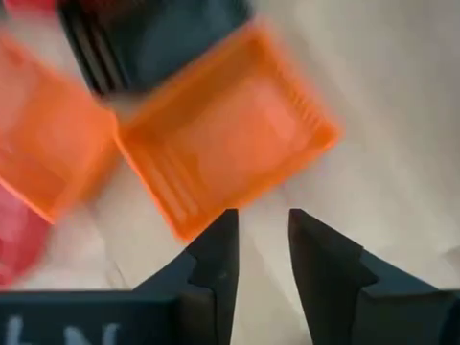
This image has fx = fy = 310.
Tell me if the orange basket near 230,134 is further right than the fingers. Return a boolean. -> false
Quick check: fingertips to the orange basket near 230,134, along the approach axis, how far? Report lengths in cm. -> Around 20.4cm forward.
